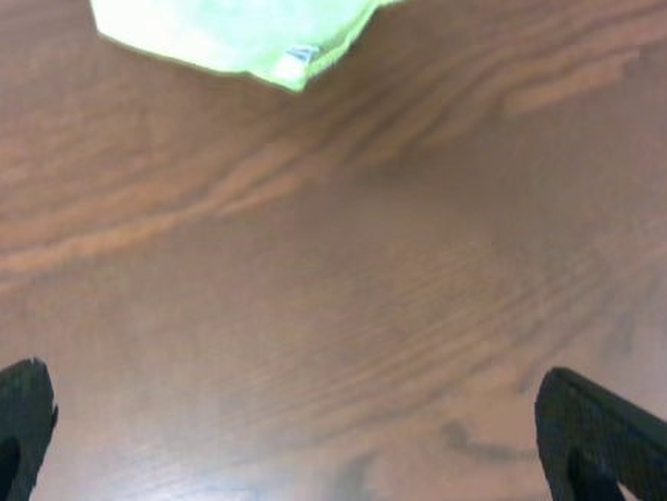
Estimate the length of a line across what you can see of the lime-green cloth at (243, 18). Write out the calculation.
True size ≈ 21.0 cm
Edges: (96, 18), (368, 18)
Size in pixels = 368 − 96 = 272 px
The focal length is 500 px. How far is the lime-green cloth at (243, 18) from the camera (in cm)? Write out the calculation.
Distance = focal length × true size ÷ size in pixels = 500 × 21.0 ÷ 272 = 38.6 cm
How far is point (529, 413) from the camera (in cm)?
31.3
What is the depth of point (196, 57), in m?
0.374
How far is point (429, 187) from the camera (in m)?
0.353
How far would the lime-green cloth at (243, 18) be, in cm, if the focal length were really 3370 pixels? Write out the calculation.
Distance = focal length × true size ÷ size in pixels = 3370 × 21.0 ÷ 272 = 260.2 cm
